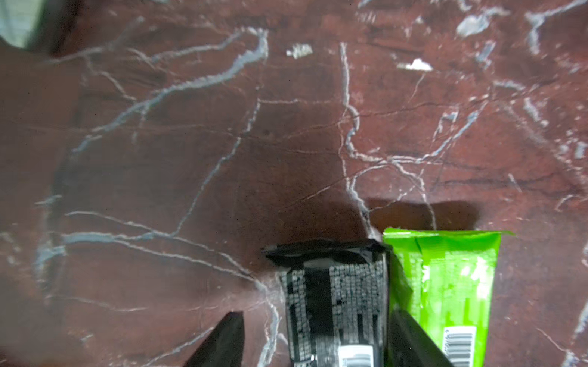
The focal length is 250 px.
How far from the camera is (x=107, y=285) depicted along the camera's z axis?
125 mm

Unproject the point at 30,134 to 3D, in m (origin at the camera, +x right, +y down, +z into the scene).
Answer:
(-0.108, -0.019, 0.113)

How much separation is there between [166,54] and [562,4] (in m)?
0.165

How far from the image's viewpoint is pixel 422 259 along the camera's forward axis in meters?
0.102

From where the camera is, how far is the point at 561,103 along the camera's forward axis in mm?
101

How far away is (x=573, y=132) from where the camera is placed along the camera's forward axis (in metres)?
0.103

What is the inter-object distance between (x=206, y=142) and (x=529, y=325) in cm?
18.2

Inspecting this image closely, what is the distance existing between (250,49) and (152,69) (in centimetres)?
4.0

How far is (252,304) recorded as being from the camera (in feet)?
0.409

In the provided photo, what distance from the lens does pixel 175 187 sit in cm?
11.5

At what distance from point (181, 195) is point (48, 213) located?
5.8 cm

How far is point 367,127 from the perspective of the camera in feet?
0.351

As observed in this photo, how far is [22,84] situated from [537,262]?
24.1cm

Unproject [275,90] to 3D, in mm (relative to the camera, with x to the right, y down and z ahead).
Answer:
(-7, -37, 106)

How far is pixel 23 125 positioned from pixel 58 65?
0.028m

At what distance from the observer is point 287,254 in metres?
0.108

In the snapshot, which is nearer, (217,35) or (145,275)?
(217,35)

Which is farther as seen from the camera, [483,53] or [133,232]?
[133,232]

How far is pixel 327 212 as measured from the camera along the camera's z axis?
0.115 metres

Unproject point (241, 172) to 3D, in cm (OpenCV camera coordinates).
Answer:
(-2.2, -0.4, 11.3)
